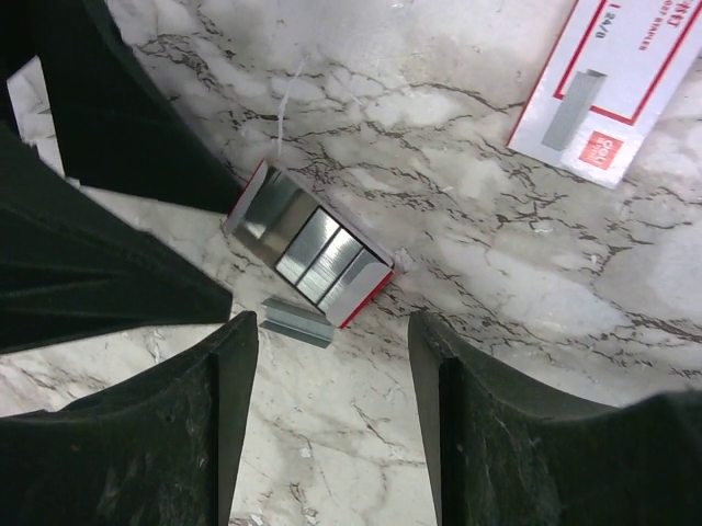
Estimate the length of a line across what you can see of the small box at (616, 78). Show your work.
Actual span ≈ 3.8 cm
Endpoints: (554, 48), (665, 103)
Span in the image = sqrt((665 - 554)^2 + (103 - 48)^2) = 124 px
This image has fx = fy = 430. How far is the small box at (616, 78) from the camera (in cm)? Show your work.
Depth = focal length * actual span / span in the image = 430 * 3.8 / 124 = 13.2 cm
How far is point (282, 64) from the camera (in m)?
0.178
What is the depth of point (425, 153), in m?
0.171
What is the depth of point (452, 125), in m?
0.165
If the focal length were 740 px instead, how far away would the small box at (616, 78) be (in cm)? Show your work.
Depth = focal length * actual span / span in the image = 740 * 3.8 / 124 = 22.7 cm
